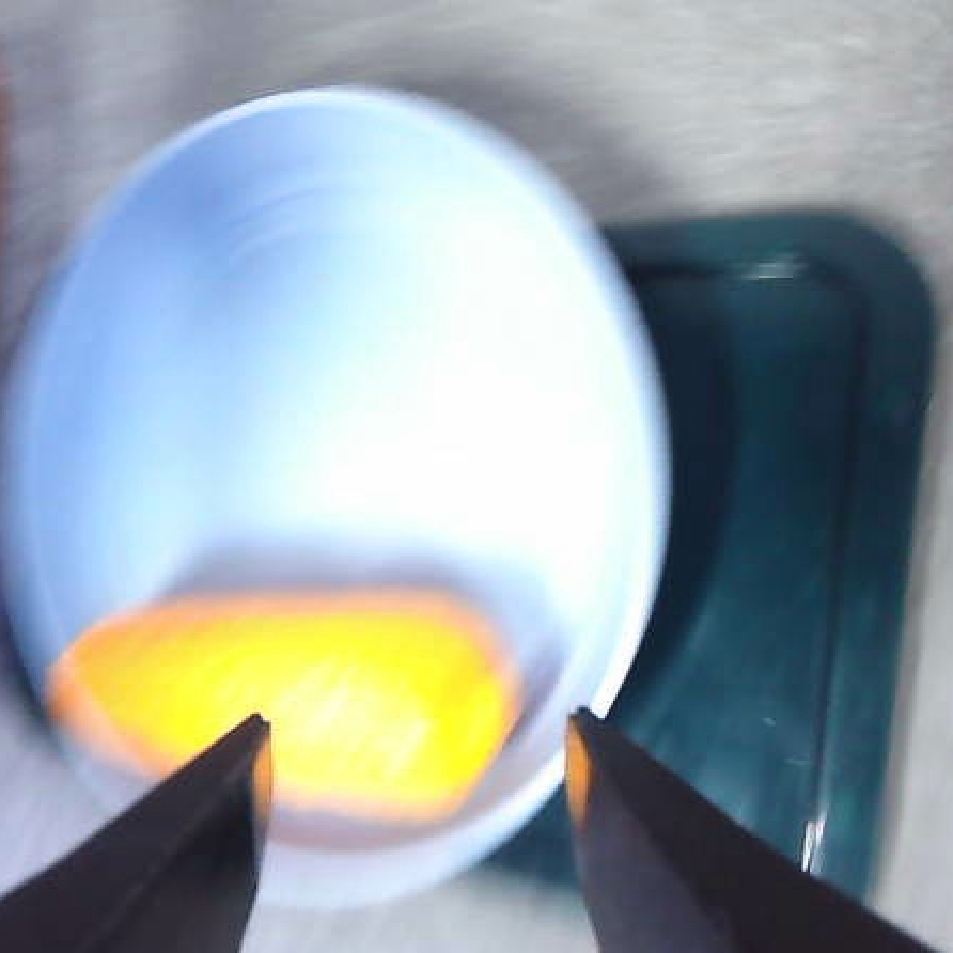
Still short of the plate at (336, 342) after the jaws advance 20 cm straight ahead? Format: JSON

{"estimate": false}

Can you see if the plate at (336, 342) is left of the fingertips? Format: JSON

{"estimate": true}

